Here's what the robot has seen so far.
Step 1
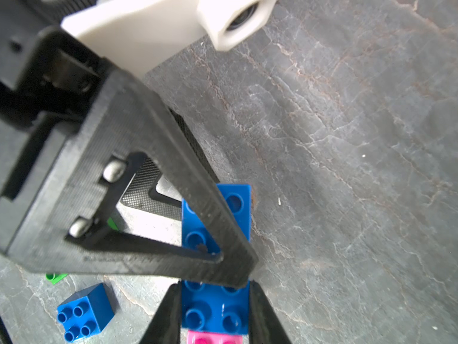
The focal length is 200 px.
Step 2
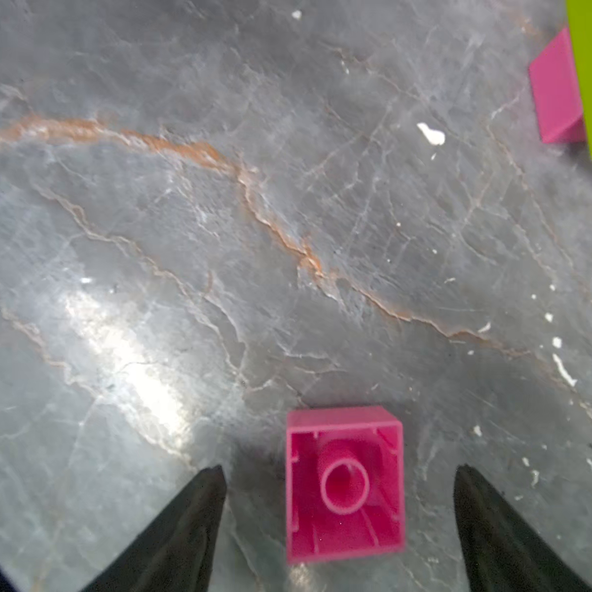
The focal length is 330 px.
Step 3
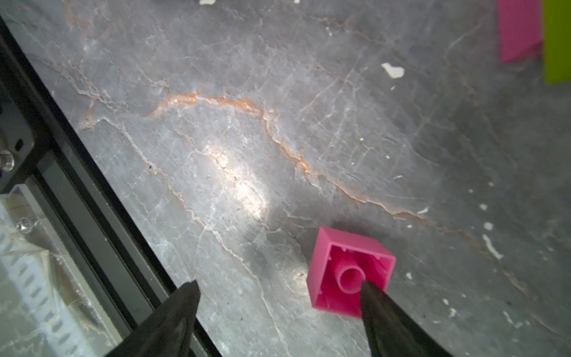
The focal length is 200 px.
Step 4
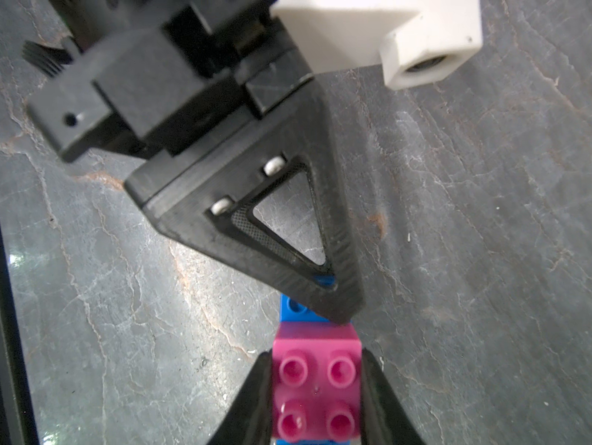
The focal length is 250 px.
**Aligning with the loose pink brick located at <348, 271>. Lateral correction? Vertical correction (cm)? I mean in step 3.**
Right by 3 cm, up by 1 cm

